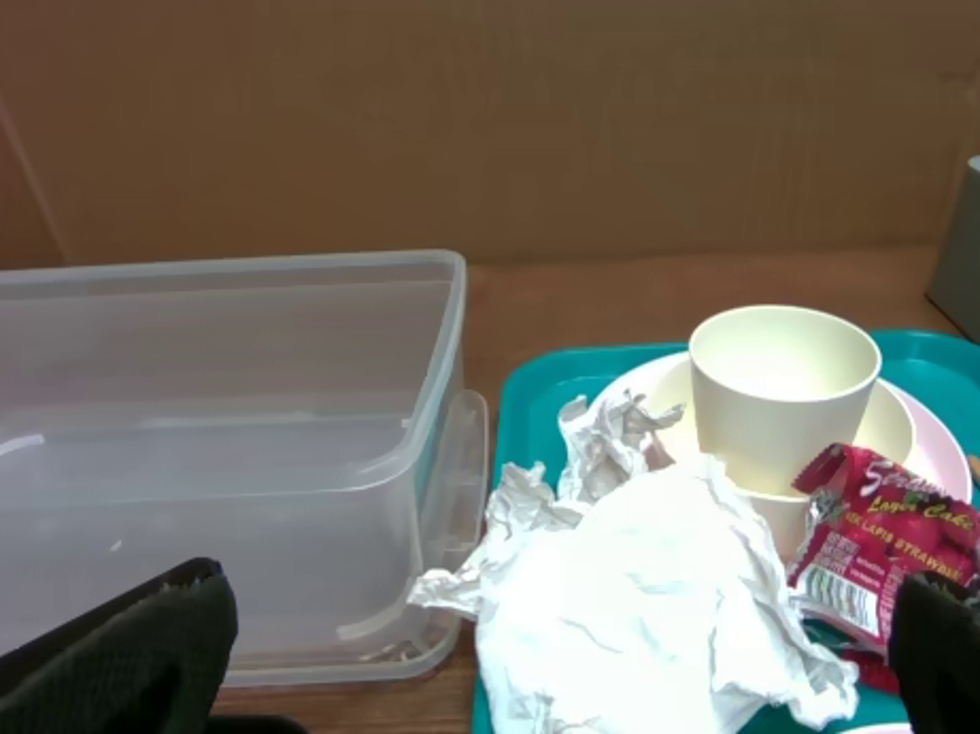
**Question:** Need the left-right offset of the red snack wrapper wrt the fingertips.
[1] 0.12m to the left
[2] 0.12m to the right
**Answer:** 2

**Question:** How far must the fingertips go to be at the round pale plate at (660, 379)?
[1] 0.19m
[2] 0.31m
[3] 0.11m
[4] 0.52m
**Answer:** 2

**Question:** The white cup sideways from the fingers: how far?
[1] 0.10m to the right
[2] 0.10m to the left
**Answer:** 1

**Question:** Determine if the end effector, advanced 0.081m along its pointing direction, would still be short of the white cup.
[1] Yes
[2] No
**Answer:** 1

**Question:** Give me the depth of the red snack wrapper.
[1] 0.17m
[2] 0.26m
**Answer:** 2

